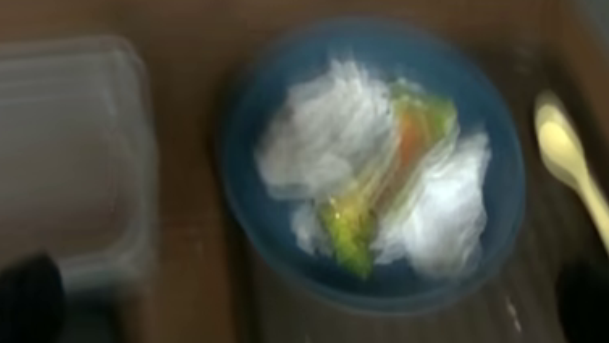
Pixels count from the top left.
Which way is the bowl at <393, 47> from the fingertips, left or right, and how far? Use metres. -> Right 0.064 m.
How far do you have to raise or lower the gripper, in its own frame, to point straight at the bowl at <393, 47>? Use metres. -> Down 0.070 m.
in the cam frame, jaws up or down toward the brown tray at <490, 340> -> Down.
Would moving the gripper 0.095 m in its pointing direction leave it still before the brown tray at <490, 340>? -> Yes.
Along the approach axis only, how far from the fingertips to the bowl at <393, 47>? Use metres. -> 0.304 m.
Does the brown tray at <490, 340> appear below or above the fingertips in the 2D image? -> Below.
